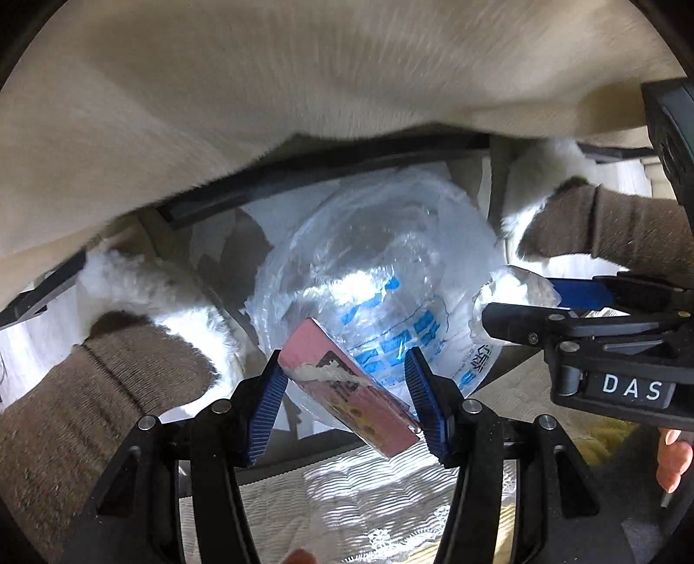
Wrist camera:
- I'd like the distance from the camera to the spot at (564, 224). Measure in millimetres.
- 207 millimetres.
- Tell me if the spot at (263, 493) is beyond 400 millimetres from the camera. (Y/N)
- N.
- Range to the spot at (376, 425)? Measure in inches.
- 3.4 inches.
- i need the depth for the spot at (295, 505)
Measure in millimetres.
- 232 millimetres.
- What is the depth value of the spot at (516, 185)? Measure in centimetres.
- 23.3 centimetres.
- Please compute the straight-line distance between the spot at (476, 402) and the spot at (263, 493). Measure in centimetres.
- 32.8 centimetres.
